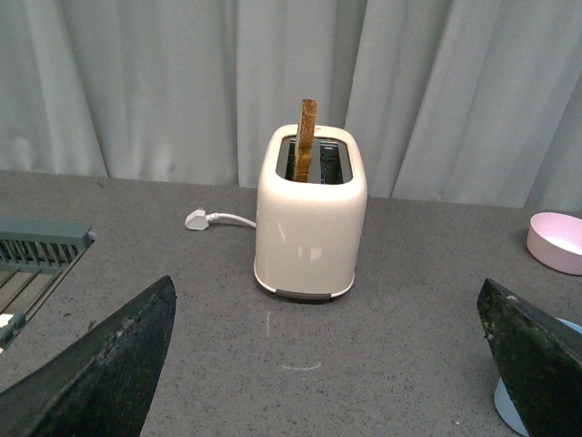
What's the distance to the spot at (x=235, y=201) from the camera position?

692 mm

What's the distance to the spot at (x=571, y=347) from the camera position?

72 mm

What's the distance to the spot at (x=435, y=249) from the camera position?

598 mm

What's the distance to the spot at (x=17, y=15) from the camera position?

597 mm

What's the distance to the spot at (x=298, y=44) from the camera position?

585 mm

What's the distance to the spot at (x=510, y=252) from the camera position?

602 mm

